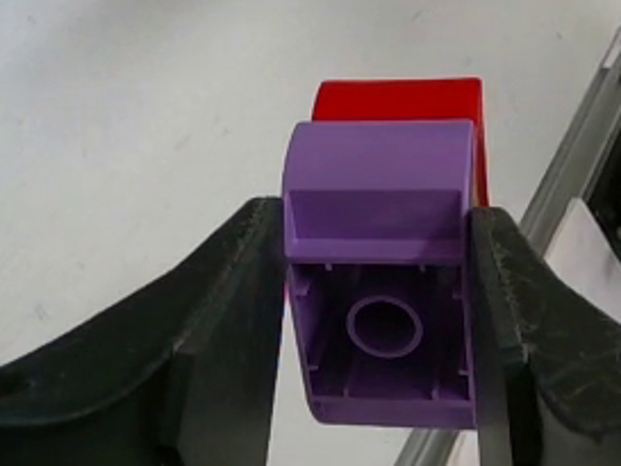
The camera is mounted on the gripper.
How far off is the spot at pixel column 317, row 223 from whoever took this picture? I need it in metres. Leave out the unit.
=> 0.152
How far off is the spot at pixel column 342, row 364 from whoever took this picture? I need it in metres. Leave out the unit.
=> 0.168
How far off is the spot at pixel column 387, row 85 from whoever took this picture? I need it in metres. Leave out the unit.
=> 0.170
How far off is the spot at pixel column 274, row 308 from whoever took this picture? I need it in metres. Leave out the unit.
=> 0.137
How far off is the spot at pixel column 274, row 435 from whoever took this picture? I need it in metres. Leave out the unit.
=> 0.449
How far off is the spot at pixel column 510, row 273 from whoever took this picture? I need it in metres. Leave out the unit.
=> 0.108
